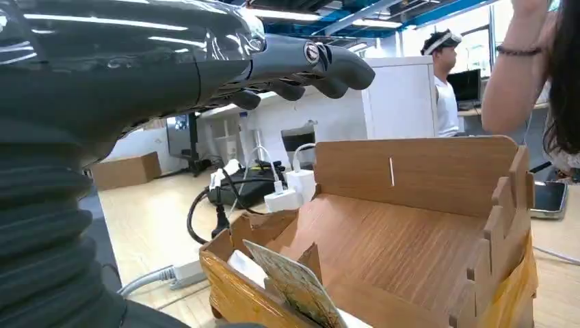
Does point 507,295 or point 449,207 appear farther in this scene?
point 449,207

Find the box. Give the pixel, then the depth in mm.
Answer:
[423,206], 239 mm

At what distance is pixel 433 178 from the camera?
0.23 m

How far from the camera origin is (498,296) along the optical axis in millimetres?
151

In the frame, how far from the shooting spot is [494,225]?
148 mm

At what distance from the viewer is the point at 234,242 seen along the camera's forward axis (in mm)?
265

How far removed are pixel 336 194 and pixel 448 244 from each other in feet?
0.41

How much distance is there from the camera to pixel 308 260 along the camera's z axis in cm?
19.4

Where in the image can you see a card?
(294, 286)

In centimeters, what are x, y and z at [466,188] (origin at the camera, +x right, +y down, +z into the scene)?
(12.5, 1.6, 21.1)

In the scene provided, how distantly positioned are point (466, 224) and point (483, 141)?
0.06 metres

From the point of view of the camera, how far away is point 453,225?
21.3 centimetres

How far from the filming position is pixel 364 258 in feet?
0.73

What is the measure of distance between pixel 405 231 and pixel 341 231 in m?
0.05

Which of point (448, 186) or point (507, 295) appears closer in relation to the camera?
point (507, 295)

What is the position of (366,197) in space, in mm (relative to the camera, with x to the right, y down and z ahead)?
(68, 29, 279)

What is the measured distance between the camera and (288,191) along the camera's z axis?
0.40m

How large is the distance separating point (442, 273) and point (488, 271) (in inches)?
1.86
